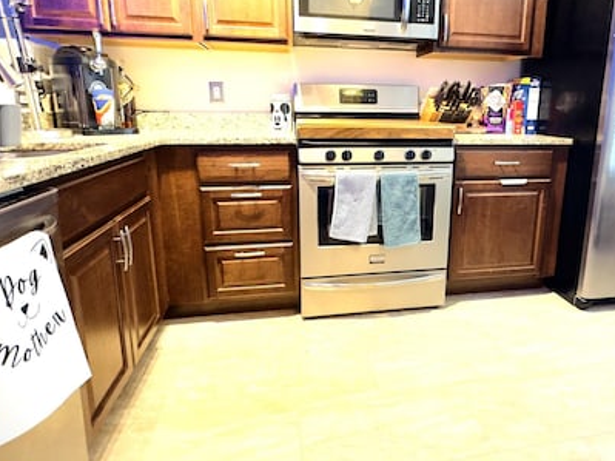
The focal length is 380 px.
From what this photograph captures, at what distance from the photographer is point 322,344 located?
6.13ft

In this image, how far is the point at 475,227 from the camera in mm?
2011

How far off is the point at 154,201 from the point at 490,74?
7.08ft

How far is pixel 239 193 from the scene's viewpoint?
75.9 inches

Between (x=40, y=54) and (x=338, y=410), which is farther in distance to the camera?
(x=40, y=54)

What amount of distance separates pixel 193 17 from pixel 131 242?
1171 mm

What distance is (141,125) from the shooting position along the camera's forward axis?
7.71ft

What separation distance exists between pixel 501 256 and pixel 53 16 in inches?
102

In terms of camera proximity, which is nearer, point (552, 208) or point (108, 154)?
point (108, 154)

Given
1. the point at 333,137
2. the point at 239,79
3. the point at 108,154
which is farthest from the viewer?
the point at 239,79

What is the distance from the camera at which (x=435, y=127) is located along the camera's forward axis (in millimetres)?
1798

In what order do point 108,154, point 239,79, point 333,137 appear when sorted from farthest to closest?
point 239,79 > point 333,137 > point 108,154

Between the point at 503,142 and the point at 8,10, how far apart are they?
2.44m

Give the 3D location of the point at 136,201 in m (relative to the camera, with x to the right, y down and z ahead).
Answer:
(-0.66, -0.13, 1.69)

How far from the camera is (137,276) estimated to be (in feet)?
5.60

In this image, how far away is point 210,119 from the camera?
235 cm

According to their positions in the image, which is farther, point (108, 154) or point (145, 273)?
point (145, 273)

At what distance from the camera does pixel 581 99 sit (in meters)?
1.75

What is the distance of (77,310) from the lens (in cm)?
122

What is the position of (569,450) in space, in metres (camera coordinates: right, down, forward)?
(0.86, 0.71, 1.19)

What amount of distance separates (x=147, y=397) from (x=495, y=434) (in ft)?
4.17

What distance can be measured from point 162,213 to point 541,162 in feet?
6.53

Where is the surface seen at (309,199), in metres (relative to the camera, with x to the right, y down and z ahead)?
(0.03, -0.16, 1.88)
